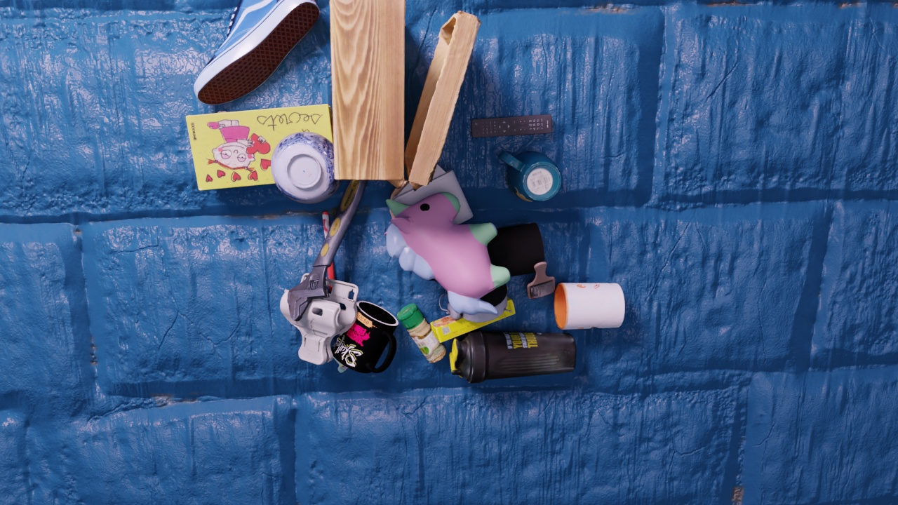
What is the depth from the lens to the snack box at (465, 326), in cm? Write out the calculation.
Opposite edges: (433, 333), (513, 303)
Real size parallel to the image plane ~ 15.1 cm
Apparent size = sqrt((513 - 433)**2 + (333 - 303)**2) = 85 px
Focal length ~ 640 px
Distance from the camera = focal length * real size / apparent size = 640 * 15.1 / 85 = 113.7 cm
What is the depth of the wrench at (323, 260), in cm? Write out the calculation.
Opposite edges: (366, 182), (290, 315)
Real size parallel to the image plane ~ 25.5 cm
Apparent size = sqrt((366 - 290)**2 + (315 - 182)**2) = 153 px
Distance from the camera = focal length * real size / apparent size = 640 * 25.5 / 153 = 106.7 cm
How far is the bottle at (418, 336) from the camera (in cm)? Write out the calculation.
Opposite edges: (403, 307), (440, 360)
Real size parallel to the image plane ~ 11.6 cm
Apparent size = sqrt((440 - 403)**2 + (360 - 307)**2) = 65 px
Distance from the camera = focal length * real size / apparent size = 640 * 11.6 / 65 = 114.2 cm
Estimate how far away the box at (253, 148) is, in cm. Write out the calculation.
Opposite edges: (191, 152), (333, 139)
Real size parallel to the image plane ~ 22.9 cm
Apparent size = sqrt((333 - 191)**2 + (152 - 139)**2) = 143 px
Distance from the camera = focal length * real size / apparent size = 640 * 22.9 / 143 = 102.5 cm
